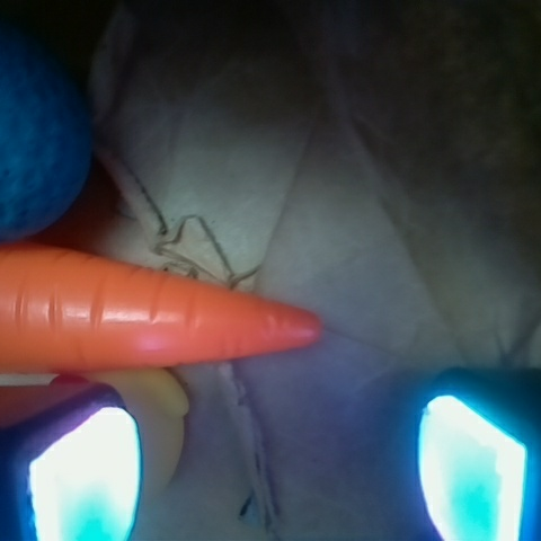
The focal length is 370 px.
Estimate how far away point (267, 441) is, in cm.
8.3
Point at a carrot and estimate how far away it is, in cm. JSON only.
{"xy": [25, 307], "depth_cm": 6.2}
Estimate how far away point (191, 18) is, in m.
0.084
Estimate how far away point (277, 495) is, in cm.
8.3
